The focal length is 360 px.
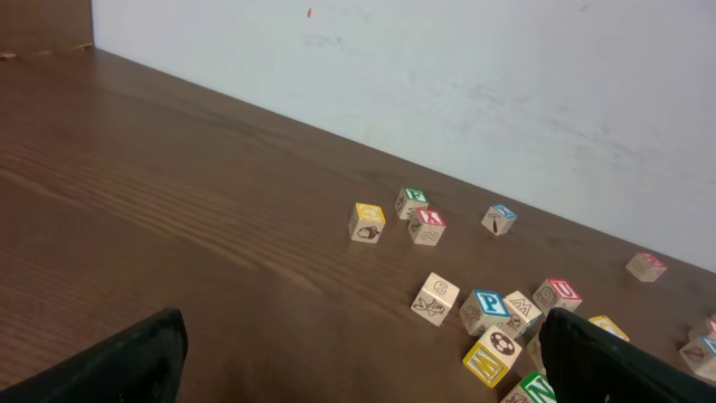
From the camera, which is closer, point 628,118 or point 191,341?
point 191,341

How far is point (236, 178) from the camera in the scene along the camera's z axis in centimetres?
42.5

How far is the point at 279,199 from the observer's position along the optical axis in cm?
41.5

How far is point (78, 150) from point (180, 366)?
15.41 inches

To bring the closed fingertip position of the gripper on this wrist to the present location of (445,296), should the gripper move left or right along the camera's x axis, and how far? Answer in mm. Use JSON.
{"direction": "right", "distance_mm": 76}

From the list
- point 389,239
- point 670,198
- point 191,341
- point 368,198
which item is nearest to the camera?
point 191,341

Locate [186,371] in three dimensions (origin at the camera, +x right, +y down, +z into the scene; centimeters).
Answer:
(-11.2, 10.8, 23.1)

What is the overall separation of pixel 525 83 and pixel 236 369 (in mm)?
519

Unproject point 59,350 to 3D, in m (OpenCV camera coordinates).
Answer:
(-0.182, 0.090, 0.217)

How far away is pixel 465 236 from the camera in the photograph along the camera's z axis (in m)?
0.474

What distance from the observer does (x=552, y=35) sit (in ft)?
1.619

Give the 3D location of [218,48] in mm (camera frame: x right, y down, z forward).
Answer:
(-228, -246, 579)

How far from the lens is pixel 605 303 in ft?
1.453

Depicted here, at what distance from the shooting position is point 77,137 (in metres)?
0.396

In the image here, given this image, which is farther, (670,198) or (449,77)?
(670,198)

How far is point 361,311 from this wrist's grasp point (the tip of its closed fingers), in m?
0.229

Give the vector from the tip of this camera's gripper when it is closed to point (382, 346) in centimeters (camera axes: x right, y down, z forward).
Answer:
(1.8, 8.3, 19.8)

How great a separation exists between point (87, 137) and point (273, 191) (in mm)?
213

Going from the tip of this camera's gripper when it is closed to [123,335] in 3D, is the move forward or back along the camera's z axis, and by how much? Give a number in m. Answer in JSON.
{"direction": "back", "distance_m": 0.019}

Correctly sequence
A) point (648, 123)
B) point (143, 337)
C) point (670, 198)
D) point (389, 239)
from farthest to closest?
1. point (670, 198)
2. point (648, 123)
3. point (389, 239)
4. point (143, 337)

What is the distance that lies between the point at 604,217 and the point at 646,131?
153mm

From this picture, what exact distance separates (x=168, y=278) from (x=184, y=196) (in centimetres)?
11.2

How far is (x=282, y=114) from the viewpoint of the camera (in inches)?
24.26

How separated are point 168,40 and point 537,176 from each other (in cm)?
64.3

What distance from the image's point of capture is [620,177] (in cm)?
57.4

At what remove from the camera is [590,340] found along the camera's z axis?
0.251 feet
